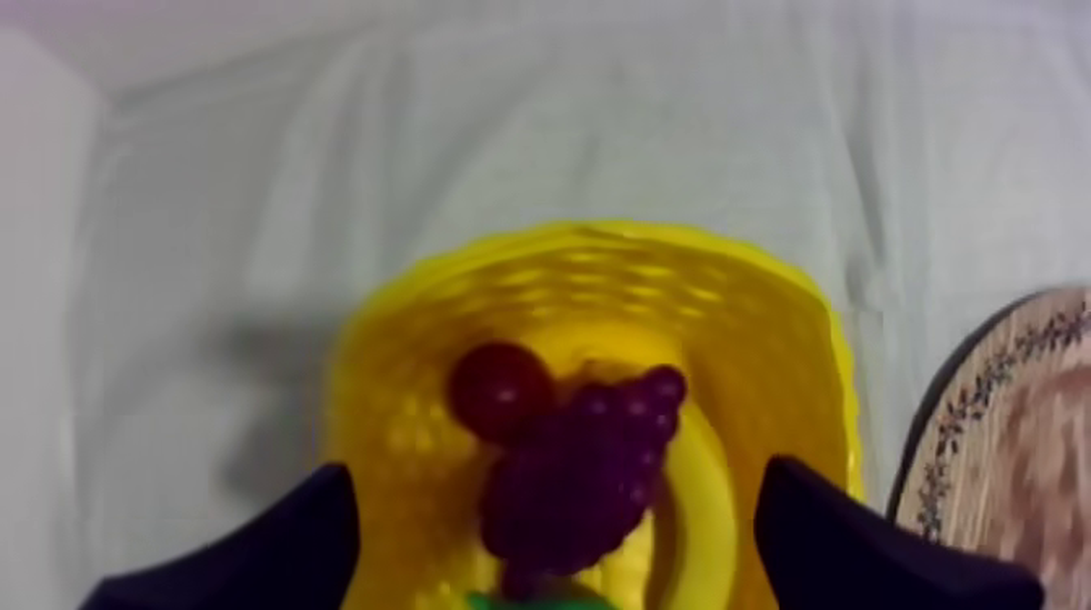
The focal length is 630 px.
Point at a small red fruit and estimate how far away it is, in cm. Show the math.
Location: (500, 390)
Edges: (457, 421), (536, 358)
Apparent size = √((536 - 457)² + (421 - 358)²) = 101 px
Physical size ≈ 4.8 cm
Depth = focal length · physical size / apparent size = 630 · 4.8 / 101 = 29.9 cm
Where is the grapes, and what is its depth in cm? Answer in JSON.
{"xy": [577, 481], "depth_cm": 25.8}
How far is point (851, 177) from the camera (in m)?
0.34
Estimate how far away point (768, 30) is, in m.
0.36
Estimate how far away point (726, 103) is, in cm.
35.7
